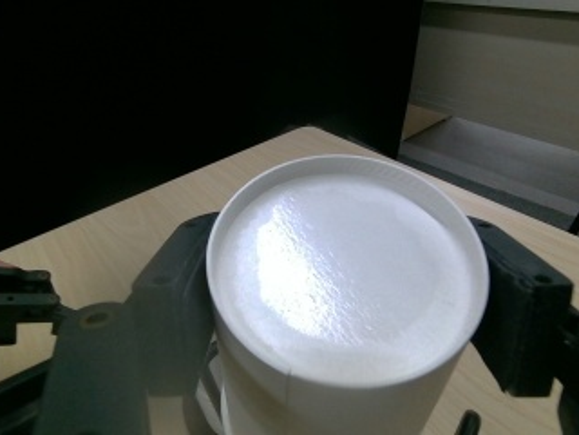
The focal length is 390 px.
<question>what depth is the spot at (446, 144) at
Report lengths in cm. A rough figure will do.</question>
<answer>202</answer>
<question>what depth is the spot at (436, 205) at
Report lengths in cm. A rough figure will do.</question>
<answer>9</answer>
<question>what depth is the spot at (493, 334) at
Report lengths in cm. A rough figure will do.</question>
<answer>8</answer>
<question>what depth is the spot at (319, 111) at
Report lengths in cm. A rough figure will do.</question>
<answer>113</answer>
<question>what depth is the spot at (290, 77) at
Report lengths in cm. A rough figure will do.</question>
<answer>101</answer>
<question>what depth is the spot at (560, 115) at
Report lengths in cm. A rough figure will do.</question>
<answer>136</answer>
